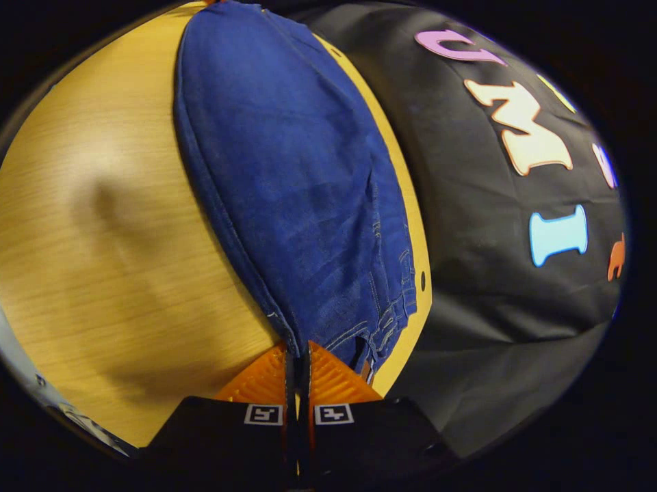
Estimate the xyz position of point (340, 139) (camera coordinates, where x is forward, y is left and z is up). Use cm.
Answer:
(21.6, -1.7, 13.5)

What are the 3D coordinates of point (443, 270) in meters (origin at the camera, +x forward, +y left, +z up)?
(0.637, -0.380, -0.088)

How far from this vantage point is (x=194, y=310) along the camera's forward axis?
0.283ft

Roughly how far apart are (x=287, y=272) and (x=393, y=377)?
0.365m

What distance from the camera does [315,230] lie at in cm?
16.9

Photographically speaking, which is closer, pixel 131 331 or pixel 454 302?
pixel 131 331

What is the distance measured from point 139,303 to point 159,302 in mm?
10

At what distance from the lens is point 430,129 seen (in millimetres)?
510

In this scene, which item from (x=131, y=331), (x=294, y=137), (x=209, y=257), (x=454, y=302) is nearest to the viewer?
(x=131, y=331)

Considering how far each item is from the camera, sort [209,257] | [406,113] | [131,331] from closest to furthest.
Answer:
[131,331] → [209,257] → [406,113]

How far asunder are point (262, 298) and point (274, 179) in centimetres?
8.8

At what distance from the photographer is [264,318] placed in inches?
4.77

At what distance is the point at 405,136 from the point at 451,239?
38.1 centimetres

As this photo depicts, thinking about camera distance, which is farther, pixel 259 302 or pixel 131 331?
pixel 259 302

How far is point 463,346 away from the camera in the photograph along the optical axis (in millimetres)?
631

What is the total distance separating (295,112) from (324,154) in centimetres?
5.4

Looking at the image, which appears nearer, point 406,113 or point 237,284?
point 237,284

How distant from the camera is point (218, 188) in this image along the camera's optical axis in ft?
0.336

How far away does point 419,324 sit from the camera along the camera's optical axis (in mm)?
497

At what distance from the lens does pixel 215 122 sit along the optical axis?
0.098m

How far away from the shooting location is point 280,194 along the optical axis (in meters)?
0.141

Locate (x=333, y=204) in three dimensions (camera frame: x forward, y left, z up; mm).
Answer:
(192, -5, 42)

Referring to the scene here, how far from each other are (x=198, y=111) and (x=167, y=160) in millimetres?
43
